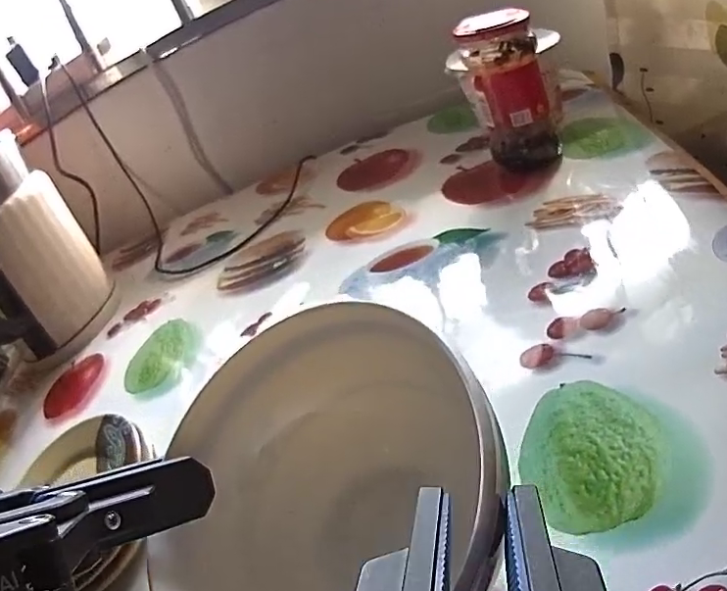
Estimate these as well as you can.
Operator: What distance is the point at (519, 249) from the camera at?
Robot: 41.6 cm.
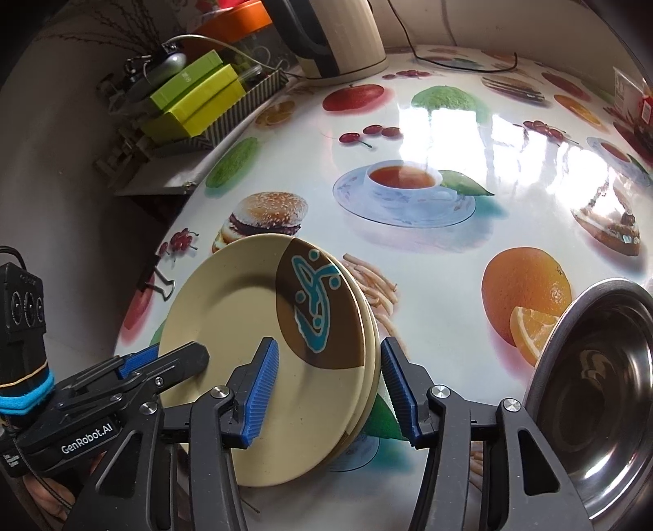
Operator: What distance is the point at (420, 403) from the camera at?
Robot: 6.9 cm.
